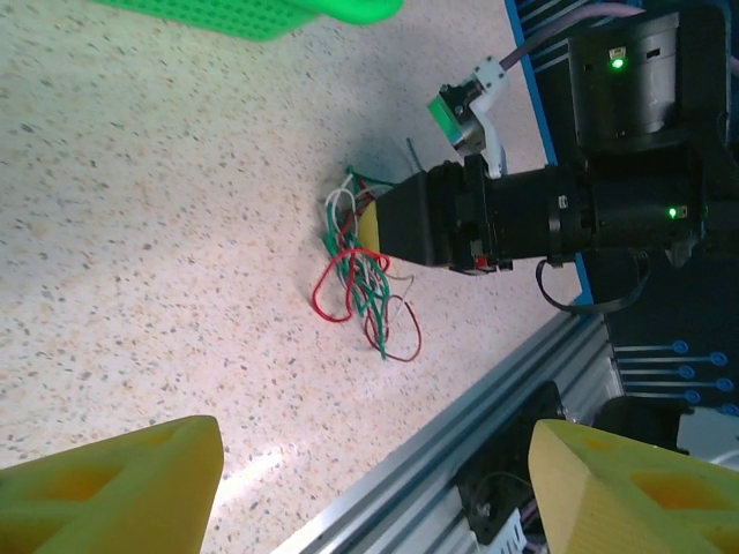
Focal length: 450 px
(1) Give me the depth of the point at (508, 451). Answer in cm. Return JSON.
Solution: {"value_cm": 42.0}
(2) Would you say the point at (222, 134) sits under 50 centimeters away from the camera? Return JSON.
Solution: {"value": true}
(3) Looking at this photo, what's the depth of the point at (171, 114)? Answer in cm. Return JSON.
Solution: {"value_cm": 25.8}
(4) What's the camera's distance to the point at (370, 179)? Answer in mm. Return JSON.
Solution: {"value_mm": 360}
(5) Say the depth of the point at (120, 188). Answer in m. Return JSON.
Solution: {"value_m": 0.233}
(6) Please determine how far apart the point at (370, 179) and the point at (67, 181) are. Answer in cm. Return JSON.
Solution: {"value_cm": 20.8}
